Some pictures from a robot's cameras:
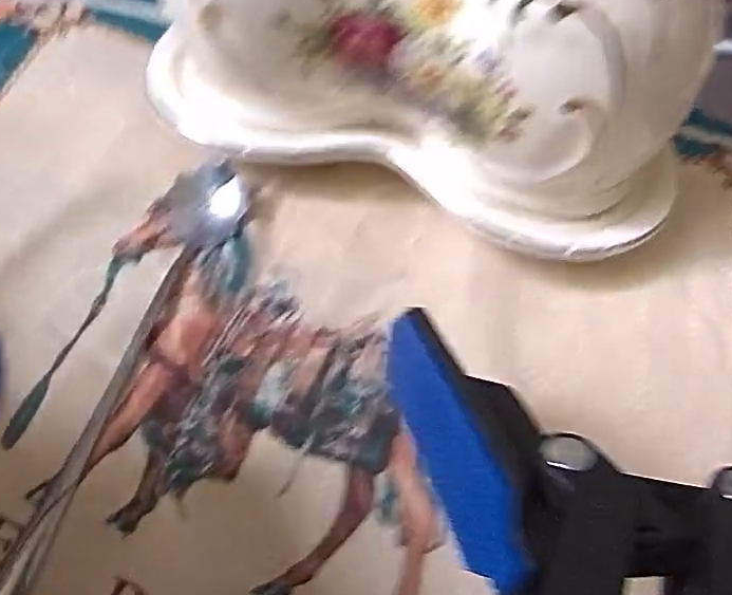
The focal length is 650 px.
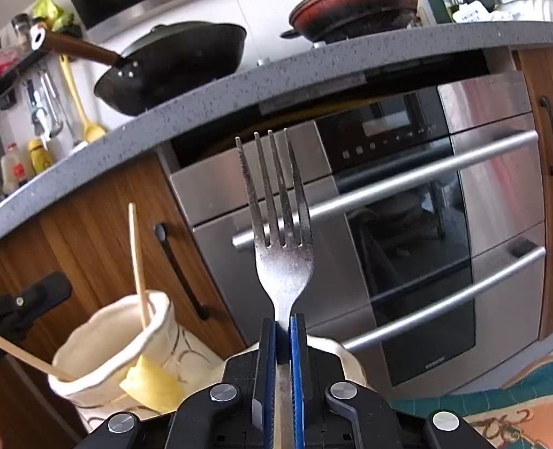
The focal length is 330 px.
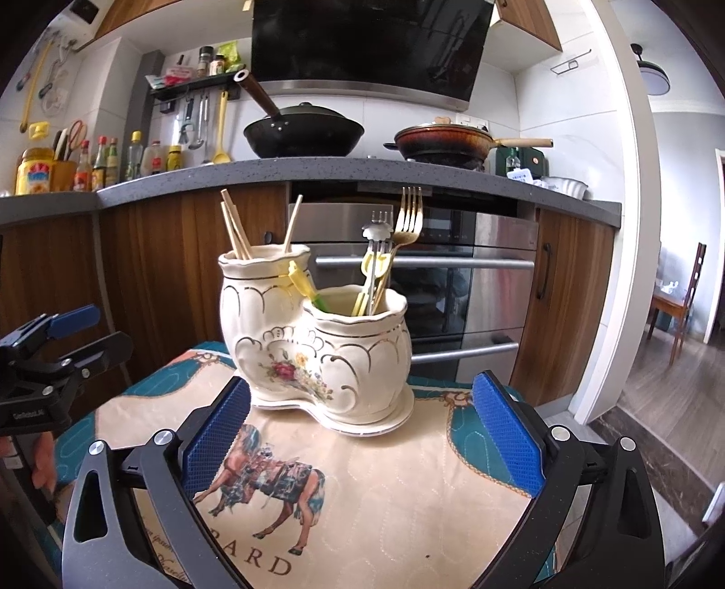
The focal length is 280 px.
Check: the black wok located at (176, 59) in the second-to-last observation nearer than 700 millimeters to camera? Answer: yes
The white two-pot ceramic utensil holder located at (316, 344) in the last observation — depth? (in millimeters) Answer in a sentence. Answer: The camera is 196 millimeters from the white two-pot ceramic utensil holder located at (316, 344) in the last observation.
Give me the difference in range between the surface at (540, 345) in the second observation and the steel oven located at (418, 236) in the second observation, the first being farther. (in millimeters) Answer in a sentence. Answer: The surface at (540, 345) in the second observation sits 110 millimeters further back.
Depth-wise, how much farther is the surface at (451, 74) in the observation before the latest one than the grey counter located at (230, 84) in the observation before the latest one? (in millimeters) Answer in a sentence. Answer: That's about 89 millimeters.
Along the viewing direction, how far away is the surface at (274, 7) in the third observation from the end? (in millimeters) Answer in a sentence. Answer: The surface at (274, 7) in the third observation from the end sits about 148 millimeters away.
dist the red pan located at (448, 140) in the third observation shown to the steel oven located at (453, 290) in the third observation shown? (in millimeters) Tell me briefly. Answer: approx 430 millimeters
